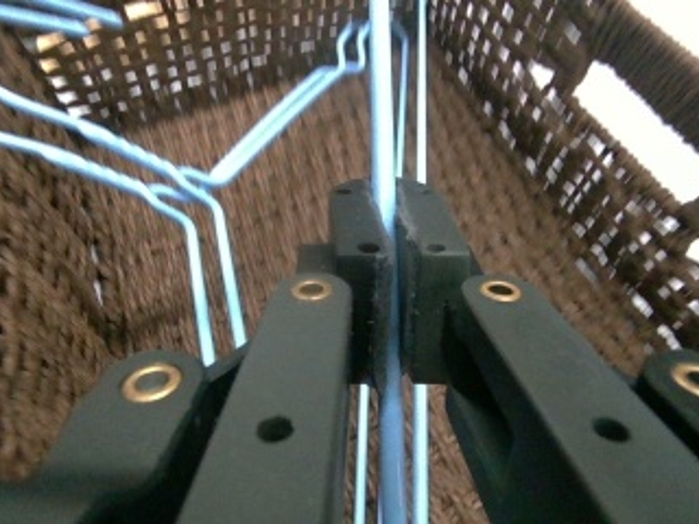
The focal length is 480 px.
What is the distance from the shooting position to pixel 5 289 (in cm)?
13.5

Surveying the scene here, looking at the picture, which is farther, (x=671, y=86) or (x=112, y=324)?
(x=112, y=324)

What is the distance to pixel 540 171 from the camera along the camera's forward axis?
27.5cm

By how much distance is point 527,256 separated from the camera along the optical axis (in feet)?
0.853

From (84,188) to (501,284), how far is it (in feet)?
0.846

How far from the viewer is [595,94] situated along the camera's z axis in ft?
0.761

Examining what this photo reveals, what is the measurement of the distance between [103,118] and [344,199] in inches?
9.86

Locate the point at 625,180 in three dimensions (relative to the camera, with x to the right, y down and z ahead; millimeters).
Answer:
(131, -39, 224)

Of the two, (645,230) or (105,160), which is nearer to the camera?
(645,230)

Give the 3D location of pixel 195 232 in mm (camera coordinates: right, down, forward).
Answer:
(-83, -16, 254)

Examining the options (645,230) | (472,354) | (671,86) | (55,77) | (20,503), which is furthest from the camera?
(55,77)

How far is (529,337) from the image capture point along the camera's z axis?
0.068 meters

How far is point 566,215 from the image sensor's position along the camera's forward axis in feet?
0.873

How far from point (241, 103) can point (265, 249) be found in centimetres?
11.1

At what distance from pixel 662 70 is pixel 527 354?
18.7 cm

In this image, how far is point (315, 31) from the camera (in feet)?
1.045

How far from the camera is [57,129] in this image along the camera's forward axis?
0.823 feet

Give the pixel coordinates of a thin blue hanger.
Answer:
(381, 132)
